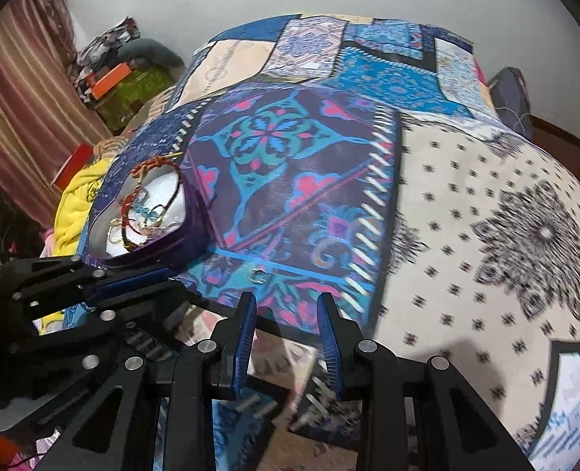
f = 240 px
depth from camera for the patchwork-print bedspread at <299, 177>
6.7 inches.

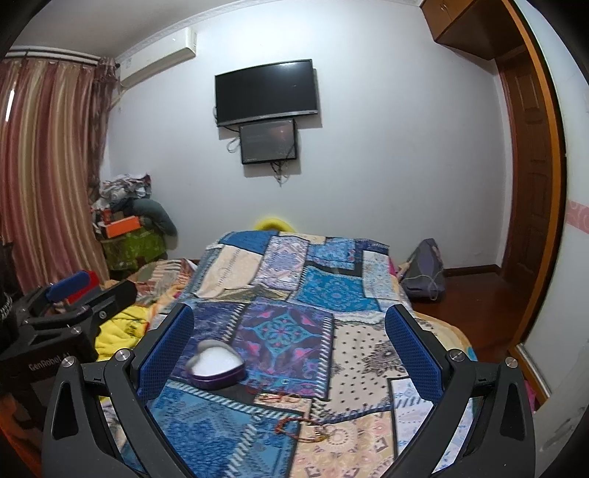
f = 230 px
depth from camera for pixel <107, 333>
19.1 inches.

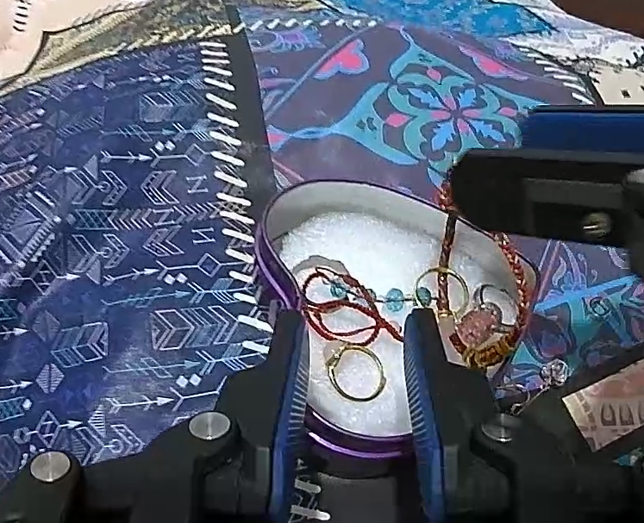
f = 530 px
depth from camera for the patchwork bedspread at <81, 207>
8.0 inches.

